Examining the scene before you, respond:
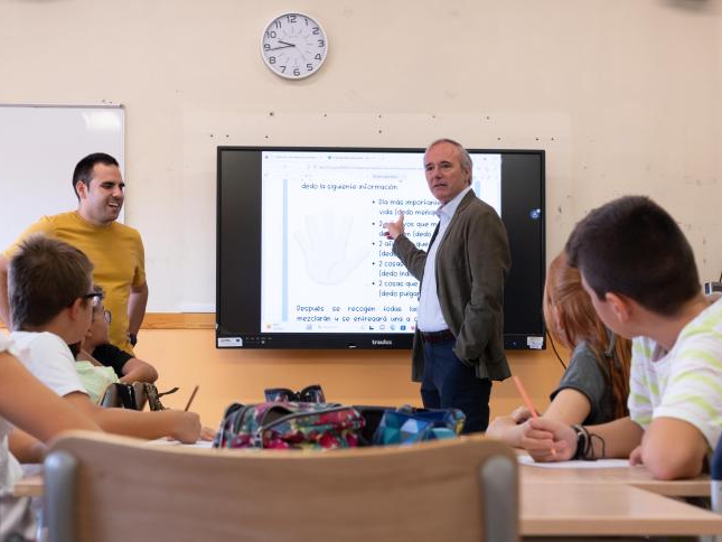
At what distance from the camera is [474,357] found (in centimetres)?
377

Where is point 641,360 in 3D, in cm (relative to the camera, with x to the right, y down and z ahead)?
(60, 19, 192)

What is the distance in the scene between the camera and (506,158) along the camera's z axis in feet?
15.2

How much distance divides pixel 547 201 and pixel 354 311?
1188mm

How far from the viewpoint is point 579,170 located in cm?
480

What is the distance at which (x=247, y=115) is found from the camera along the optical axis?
4.71m

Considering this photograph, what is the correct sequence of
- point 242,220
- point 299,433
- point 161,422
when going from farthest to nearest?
point 242,220, point 161,422, point 299,433

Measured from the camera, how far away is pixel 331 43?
4.74 m

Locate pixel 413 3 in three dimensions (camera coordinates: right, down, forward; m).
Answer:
(0.28, -1.42, 4.79)

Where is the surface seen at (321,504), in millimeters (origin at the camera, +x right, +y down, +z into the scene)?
(-41, 246, 946)

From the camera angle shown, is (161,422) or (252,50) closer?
(161,422)

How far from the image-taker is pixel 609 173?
482cm

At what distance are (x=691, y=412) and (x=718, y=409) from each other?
0.16 ft

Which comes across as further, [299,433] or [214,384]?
[214,384]

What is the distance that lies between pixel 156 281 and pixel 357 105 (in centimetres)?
141

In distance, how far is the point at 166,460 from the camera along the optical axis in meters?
0.95

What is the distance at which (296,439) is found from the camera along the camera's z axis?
1.54m

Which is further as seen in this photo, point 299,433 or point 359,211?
point 359,211

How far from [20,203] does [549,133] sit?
280 cm

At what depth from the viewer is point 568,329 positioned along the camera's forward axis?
7.33 feet

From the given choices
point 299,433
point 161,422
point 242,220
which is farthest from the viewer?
point 242,220

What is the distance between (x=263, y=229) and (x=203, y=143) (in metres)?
0.57

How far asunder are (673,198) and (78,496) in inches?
172
